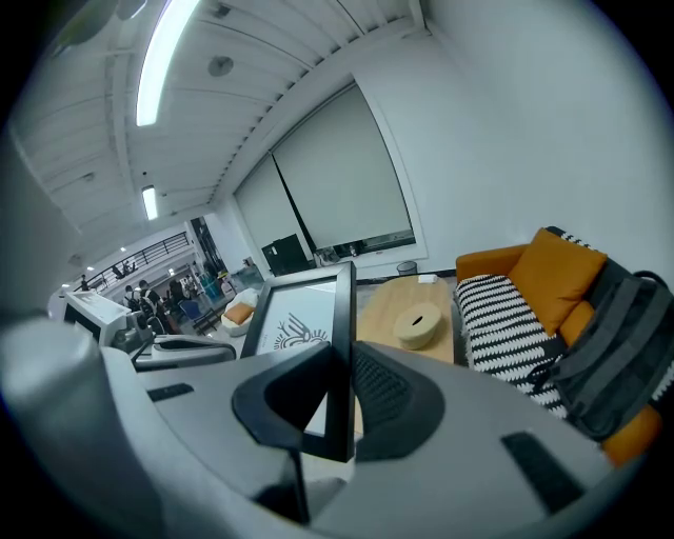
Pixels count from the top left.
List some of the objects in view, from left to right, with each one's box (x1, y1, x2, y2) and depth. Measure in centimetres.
1. orange cushion: [224, 302, 255, 325], 222.2 cm
2. white window blind: [235, 158, 312, 259], 290.4 cm
3. white window blind: [274, 87, 411, 247], 190.9 cm
4. round beige tissue box: [393, 302, 441, 350], 57.6 cm
5. black trash can: [397, 261, 417, 276], 171.9 cm

